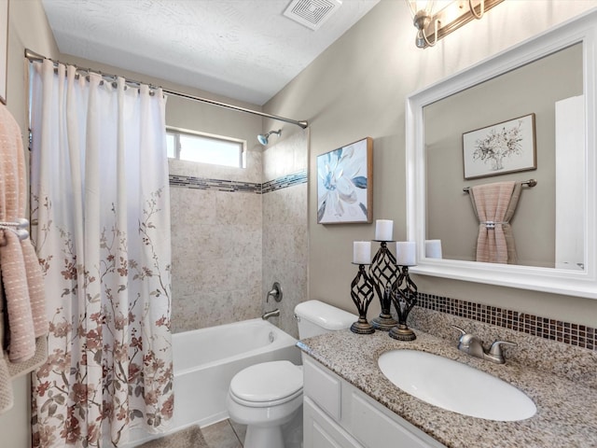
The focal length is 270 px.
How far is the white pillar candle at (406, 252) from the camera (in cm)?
122.2
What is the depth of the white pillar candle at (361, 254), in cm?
130.9
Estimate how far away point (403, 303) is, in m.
1.221
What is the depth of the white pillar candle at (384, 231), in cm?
129.9
